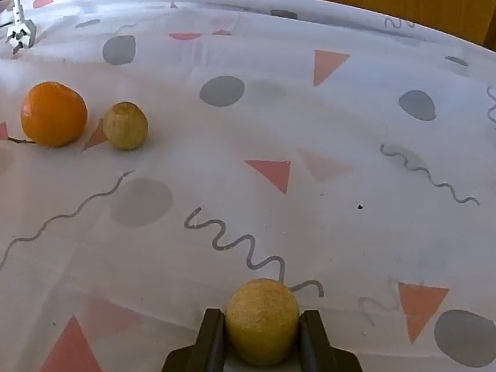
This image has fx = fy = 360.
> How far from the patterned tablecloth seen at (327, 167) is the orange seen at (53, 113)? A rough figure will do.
around 15 centimetres
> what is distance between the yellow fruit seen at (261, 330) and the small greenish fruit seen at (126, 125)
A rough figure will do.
around 12 centimetres
